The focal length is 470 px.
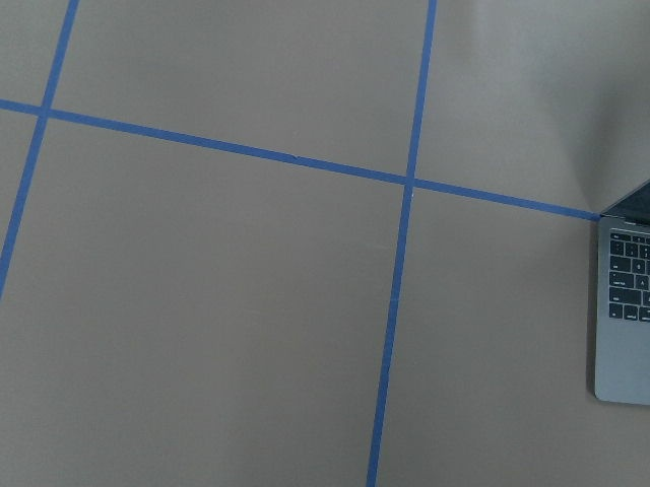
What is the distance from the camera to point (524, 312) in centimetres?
53.8

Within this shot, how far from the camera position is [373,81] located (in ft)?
1.81

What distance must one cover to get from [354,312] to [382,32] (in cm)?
33.3

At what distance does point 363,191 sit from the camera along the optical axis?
53.3cm

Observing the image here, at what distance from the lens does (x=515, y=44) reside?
0.58 m

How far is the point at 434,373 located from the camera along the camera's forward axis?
0.52 m

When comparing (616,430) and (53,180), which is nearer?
(53,180)

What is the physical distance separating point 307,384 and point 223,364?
0.09 metres

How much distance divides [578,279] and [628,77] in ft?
0.90

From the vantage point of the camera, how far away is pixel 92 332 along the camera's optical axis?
1.566ft

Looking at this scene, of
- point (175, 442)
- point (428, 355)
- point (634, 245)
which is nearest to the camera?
point (175, 442)

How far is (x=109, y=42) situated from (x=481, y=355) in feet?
1.77

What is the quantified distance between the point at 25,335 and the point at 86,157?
0.627 ft

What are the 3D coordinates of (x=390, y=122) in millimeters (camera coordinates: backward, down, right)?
(-548, -144, 76)

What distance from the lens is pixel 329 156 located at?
0.53 metres

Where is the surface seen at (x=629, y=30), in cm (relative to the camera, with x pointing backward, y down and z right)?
(-60.7, -27.9, 39.4)

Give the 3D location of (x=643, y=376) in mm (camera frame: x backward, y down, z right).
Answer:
(-540, 152, 367)

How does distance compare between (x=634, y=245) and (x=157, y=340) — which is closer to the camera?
(x=157, y=340)

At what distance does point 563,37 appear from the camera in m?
0.59

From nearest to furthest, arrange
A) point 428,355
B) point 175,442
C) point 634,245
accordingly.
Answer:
point 175,442
point 428,355
point 634,245

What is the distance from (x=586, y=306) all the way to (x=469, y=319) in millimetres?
144

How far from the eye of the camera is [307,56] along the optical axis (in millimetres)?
546
